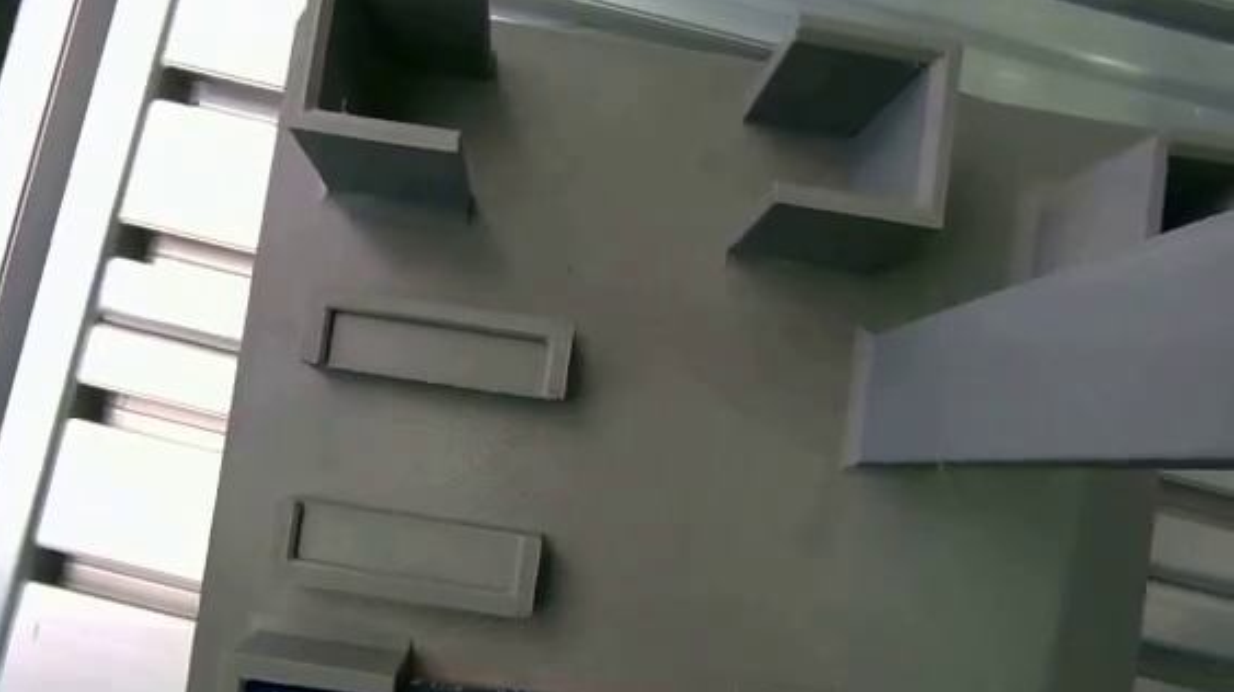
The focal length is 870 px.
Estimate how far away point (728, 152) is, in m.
0.201
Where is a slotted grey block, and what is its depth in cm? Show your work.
Location: (456, 347)
Endpoints: (312, 327), (569, 362)
Span in pixels = sqrt((569 - 312)**2 + (362 - 327)**2) = 259 px
True span ~ 5.6 cm
Distance from the camera = focal length * true span / span in pixels = 870 * 5.6 / 259 = 18.8 cm
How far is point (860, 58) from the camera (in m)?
0.168
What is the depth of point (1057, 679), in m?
0.201
